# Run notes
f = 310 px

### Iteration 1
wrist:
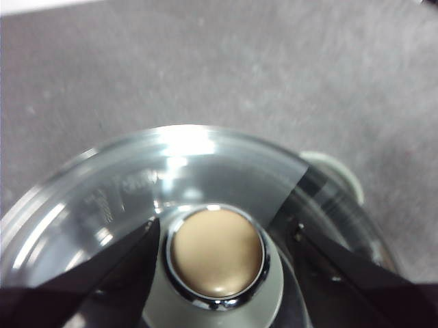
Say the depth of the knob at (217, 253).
roughly 12.8cm
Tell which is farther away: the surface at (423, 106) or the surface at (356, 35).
the surface at (356, 35)
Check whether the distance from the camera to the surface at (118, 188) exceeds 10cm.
yes

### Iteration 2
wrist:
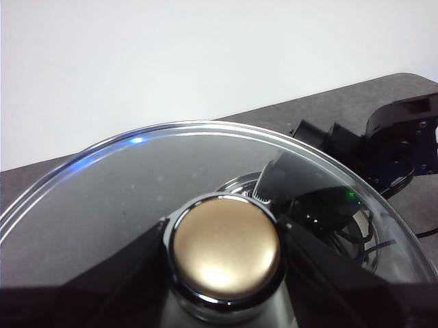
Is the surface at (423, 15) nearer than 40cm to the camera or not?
no
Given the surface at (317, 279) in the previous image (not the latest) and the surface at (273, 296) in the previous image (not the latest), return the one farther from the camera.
the surface at (273, 296) in the previous image (not the latest)
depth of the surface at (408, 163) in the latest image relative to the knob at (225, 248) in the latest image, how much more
roughly 18.2cm
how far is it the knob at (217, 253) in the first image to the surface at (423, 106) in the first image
roughly 52.5cm
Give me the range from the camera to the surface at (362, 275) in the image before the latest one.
roughly 8.3cm
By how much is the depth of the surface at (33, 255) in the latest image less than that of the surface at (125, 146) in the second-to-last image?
5.0cm
